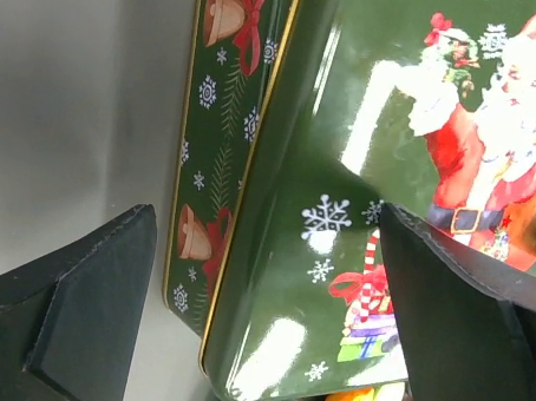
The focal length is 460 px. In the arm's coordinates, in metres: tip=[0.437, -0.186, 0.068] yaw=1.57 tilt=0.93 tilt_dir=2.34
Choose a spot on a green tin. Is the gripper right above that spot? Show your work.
Green tin: at (444, 81)
Where the gripper would land: (266, 215)
Gap right in the image ≈ 0.045 m
Gap up in the image ≈ 0.042 m
Image right, in the arm's axes = (cos(yaw), sin(yaw)) = (cos(1.57), sin(1.57)) = (0.001, 1.000)
Image up, in the arm's axes = (-sin(yaw), cos(yaw)) = (-1.000, 0.001)
Move = gap right × image right + gap up × image up = 0.045 × (0.001, 1.000) + 0.042 × (-1.000, 0.001) = (-0.042, 0.045) m
New position = tip + move = (0.437, -0.186) + (-0.042, 0.045) = (0.395, -0.141) m
Length of the move = √((-0.042)² + 0.045²) = 0.062 m
Lined up (within 0.02 m)? 0.062 ≥ 0.02, so no
